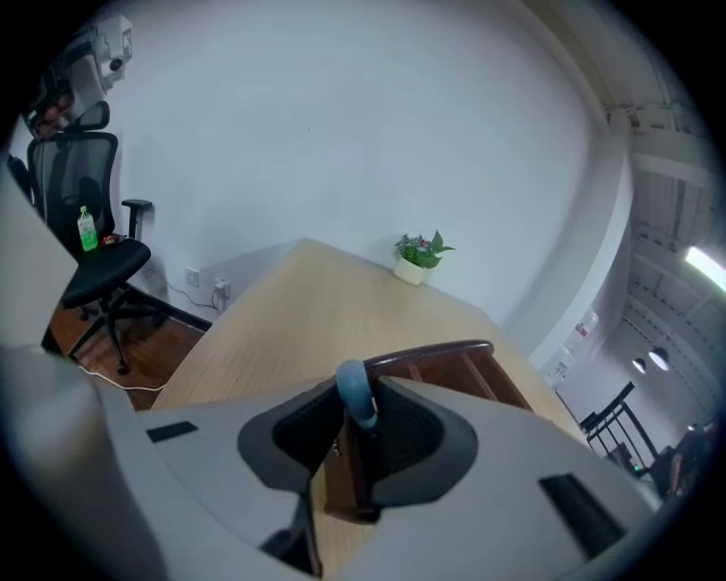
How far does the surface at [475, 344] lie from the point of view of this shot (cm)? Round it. 13 cm
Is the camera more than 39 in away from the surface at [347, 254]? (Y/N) N
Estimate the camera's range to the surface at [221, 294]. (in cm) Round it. 72 cm
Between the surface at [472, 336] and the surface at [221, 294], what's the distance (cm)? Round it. 108 cm
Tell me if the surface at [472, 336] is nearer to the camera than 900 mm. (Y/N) Y
